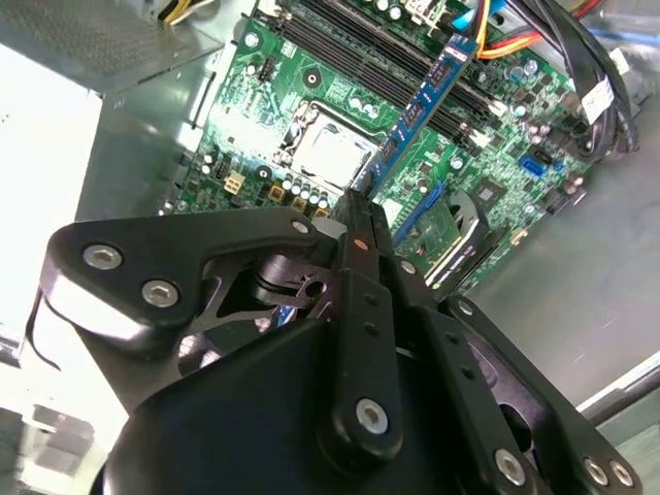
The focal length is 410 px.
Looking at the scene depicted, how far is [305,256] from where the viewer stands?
0.389 ft

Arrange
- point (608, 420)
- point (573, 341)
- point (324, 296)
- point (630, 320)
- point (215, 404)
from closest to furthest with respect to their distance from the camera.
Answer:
point (215, 404) < point (324, 296) < point (608, 420) < point (630, 320) < point (573, 341)

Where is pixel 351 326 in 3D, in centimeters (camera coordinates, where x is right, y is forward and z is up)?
(0.5, 8.3, -1.7)

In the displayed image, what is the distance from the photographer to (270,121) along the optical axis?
0.910 feet

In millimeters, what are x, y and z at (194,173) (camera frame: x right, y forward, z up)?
(-98, 298, 51)

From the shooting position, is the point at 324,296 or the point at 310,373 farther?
the point at 324,296

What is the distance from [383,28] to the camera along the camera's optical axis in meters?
0.237

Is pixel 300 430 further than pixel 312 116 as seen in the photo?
No

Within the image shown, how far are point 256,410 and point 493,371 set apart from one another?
0.235ft

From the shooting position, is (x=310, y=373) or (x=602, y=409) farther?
(x=602, y=409)

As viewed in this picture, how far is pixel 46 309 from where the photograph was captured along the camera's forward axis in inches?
2.92

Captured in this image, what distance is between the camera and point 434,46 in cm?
24.6

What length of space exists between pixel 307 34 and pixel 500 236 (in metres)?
0.190

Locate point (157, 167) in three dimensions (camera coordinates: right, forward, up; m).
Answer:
(-0.105, 0.250, 0.047)

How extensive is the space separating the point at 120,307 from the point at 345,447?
4.3 centimetres

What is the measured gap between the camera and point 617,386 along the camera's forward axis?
0.178m

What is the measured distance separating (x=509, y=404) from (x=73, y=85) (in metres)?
0.163

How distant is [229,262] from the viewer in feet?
0.320

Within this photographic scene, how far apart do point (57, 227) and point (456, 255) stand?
0.201 meters

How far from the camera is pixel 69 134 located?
141 millimetres

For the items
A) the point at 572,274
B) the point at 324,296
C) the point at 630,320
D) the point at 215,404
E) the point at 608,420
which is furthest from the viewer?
the point at 572,274

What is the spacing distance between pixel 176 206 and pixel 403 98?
18.6 centimetres

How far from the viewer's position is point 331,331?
3.40 inches
